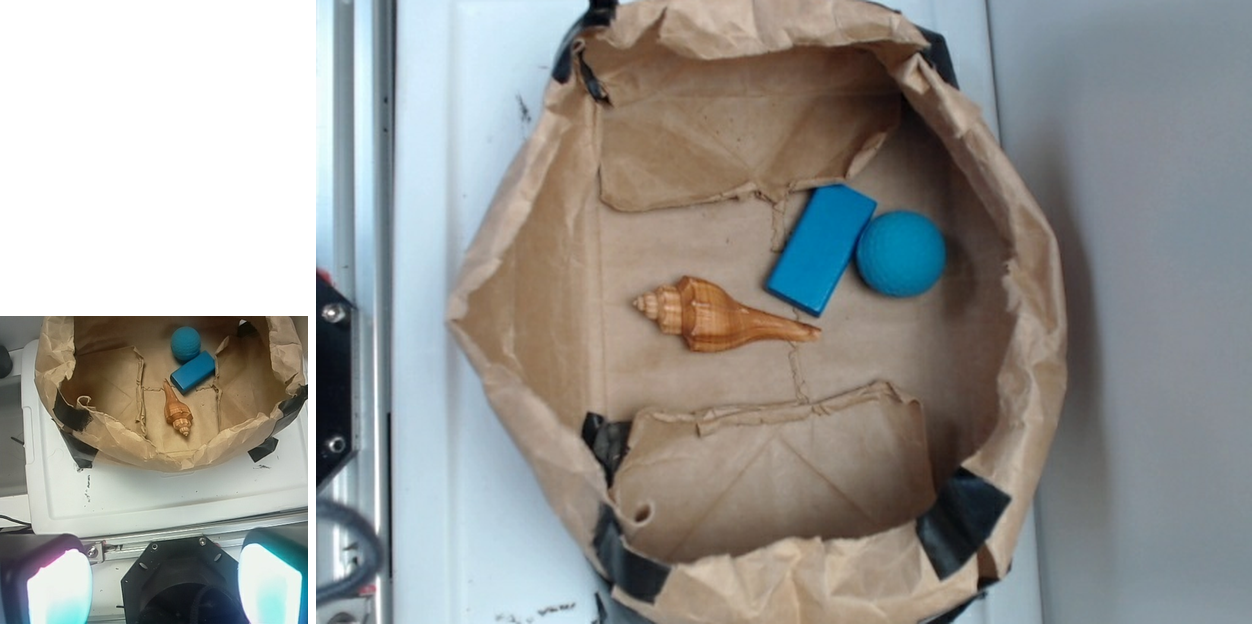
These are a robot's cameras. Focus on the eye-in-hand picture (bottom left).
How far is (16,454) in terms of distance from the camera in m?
0.375

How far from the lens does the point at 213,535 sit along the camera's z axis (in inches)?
10.93

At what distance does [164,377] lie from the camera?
295mm

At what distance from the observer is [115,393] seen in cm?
29.4

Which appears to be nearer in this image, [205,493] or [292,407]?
[292,407]

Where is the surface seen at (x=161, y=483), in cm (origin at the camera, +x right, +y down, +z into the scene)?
(1.0, 1.8, 28.5)

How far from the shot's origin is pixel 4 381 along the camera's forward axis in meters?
0.324

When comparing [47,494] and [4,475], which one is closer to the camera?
[47,494]

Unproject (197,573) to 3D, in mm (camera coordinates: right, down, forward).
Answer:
(44, 106, 212)

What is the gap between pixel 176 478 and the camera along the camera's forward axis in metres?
0.285

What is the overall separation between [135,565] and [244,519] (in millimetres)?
157

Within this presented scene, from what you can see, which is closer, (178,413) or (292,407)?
(292,407)

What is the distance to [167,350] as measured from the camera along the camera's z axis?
0.296 metres

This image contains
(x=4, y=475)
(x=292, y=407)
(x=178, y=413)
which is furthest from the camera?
(x=4, y=475)

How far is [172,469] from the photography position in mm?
157

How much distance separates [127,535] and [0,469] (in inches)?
10.97

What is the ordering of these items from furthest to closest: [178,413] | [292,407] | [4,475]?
[4,475]
[178,413]
[292,407]

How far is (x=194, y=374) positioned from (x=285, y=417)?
149 mm

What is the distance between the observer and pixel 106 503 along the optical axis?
11.23 inches

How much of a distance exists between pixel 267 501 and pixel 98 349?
0.318 metres

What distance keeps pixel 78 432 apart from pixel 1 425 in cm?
30.3

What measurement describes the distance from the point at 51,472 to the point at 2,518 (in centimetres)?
11.6

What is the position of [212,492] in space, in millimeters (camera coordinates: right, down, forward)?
(78, 30, 282)
